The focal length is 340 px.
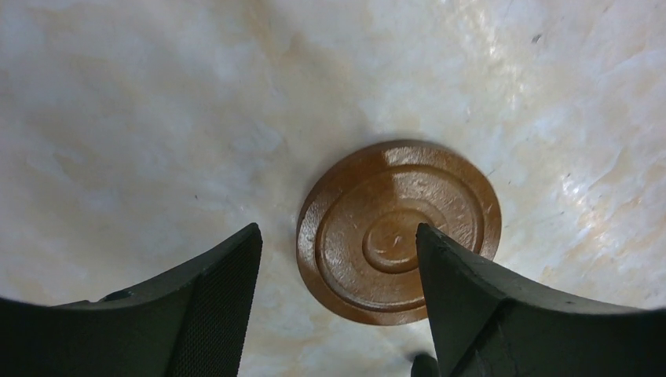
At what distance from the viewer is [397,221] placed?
17.8cm

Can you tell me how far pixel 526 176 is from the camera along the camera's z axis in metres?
0.18

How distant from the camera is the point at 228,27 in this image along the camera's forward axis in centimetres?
13.8

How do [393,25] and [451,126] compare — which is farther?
[451,126]

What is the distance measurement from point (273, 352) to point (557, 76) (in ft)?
0.72

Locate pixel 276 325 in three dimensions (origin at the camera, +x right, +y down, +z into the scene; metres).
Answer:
(-0.038, 0.083, 0.205)

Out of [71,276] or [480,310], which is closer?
[480,310]

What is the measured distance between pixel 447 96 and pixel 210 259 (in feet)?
0.41

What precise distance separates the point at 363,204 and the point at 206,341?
102 millimetres

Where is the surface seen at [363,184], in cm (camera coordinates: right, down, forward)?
(1.2, -0.2, 16.7)

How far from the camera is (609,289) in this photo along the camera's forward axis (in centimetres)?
22.5

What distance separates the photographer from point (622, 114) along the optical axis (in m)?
0.17

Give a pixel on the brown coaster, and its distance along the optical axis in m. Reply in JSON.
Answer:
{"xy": [397, 231], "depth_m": 0.180}

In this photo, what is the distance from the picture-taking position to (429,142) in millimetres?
168

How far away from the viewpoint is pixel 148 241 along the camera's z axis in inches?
6.80

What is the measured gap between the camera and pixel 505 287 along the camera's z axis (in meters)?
0.08

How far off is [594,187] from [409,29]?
0.459ft
